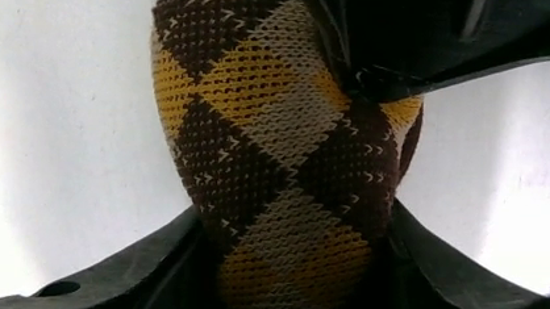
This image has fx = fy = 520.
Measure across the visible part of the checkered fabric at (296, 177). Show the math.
Physical size ≈ 5.2 cm
Edge pixels: (195, 203), (412, 149)
Size in pixels = sqrt((412 - 195)^2 + (203 - 149)^2) = 224 px
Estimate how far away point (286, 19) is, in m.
0.096
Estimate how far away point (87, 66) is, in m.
0.131
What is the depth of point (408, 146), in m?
0.122
